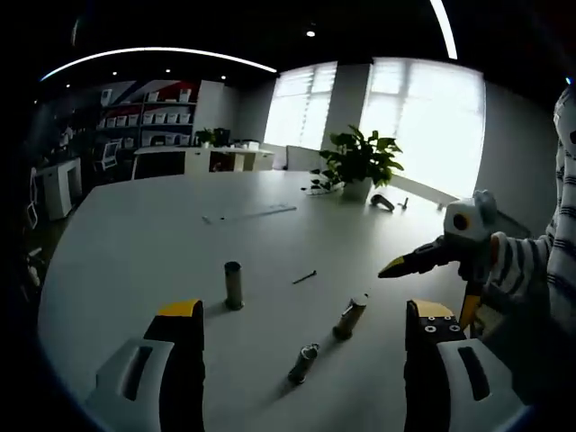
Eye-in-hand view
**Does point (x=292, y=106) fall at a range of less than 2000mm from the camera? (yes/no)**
no

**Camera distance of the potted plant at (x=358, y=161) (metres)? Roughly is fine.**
I'd say 0.82m.

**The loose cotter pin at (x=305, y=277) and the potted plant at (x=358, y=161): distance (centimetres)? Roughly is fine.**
My estimate is 68cm.

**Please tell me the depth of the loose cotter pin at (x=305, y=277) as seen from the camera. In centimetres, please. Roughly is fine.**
Roughly 31cm.

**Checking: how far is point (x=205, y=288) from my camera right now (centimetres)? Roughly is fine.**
It's roughly 24cm from the lens.

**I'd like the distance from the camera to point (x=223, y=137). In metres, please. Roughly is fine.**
Maybe 3.23m.

